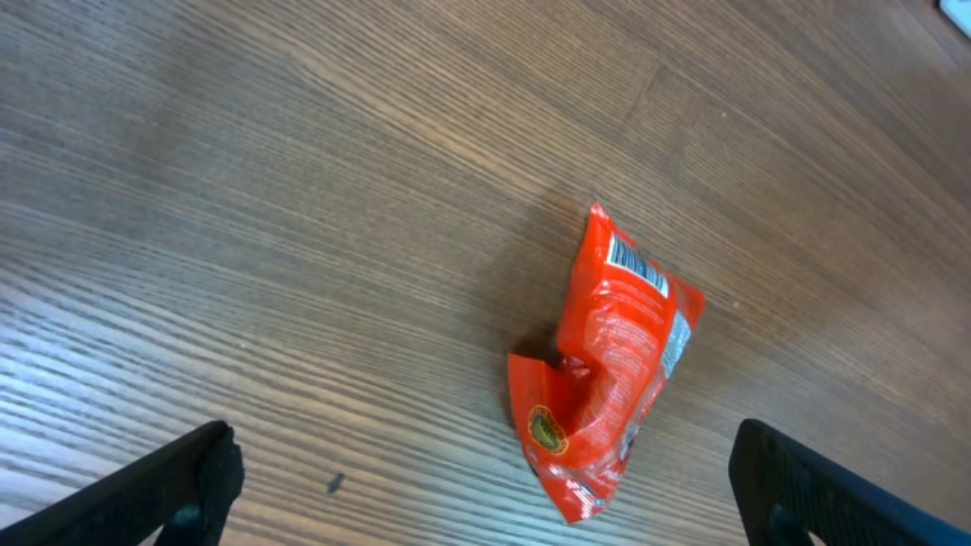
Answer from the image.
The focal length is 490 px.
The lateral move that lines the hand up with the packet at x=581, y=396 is 0.049 m to the right.
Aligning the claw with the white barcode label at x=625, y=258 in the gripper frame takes 0.070 m to the right and 0.031 m down.
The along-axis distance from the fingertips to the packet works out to 0.130 m.
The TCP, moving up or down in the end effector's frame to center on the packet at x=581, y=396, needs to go 0.096 m down.
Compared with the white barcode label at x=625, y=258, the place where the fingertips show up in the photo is lower.
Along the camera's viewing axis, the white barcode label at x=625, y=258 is 0.250 m out.
